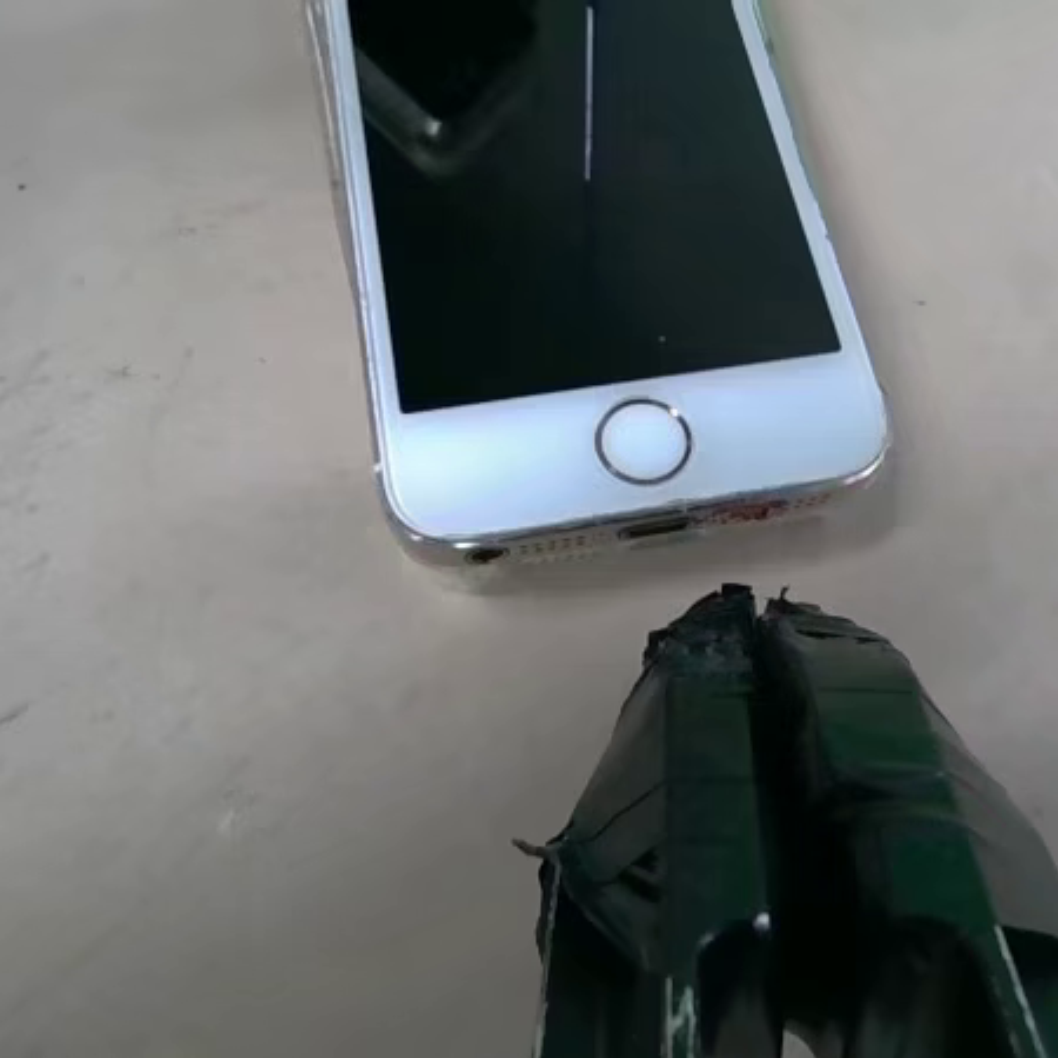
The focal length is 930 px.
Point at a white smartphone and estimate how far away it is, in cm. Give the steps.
Position in the image: (617, 353)
Edge pixels: (357, 289), (822, 221)
Apparent size = √((822 - 357)² + (289 - 221)²) = 470 px
Actual size ≈ 5.9 cm
Distance from the camera = focal length · actual size / apparent size = 930 · 5.9 / 470 = 11.7 cm
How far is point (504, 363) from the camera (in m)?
0.108
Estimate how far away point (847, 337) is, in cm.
11.5
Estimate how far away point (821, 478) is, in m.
0.109
